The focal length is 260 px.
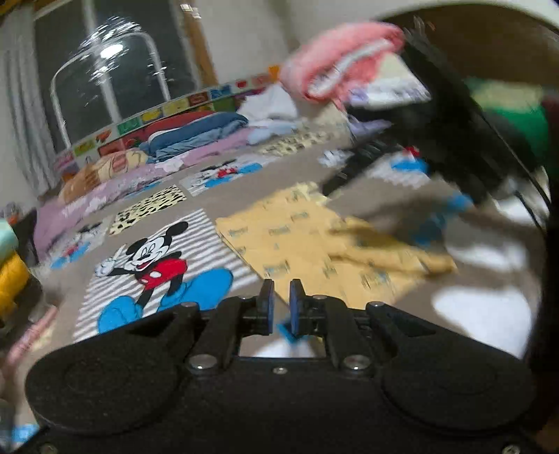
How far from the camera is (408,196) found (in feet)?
0.97

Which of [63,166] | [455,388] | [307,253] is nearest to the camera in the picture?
[455,388]

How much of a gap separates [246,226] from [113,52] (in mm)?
1795

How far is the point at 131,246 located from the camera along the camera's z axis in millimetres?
442

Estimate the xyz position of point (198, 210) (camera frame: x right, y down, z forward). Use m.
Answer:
(-0.157, -0.029, 0.475)

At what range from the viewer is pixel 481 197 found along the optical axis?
0.17 meters

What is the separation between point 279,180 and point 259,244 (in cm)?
19.8

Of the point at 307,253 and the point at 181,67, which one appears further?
the point at 181,67

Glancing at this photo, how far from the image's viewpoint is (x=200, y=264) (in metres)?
0.31

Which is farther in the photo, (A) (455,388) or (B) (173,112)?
(B) (173,112)

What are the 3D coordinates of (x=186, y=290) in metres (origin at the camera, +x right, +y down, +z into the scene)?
(-0.106, 0.072, 0.272)

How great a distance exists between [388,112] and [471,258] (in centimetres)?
14.4

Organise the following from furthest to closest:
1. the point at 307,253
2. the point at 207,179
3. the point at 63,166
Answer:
the point at 63,166, the point at 207,179, the point at 307,253

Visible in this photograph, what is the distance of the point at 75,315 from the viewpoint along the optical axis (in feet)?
0.97

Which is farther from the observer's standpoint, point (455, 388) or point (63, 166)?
point (63, 166)

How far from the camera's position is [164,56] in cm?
138.9

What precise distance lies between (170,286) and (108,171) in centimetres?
110.1

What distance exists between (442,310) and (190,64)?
6.396ft

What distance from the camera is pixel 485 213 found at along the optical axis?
21.9 cm

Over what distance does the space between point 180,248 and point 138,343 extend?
319 millimetres

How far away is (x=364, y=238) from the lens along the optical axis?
10.01 inches

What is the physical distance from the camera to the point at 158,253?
374 millimetres

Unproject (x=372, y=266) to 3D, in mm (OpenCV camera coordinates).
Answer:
(80, 36, 218)
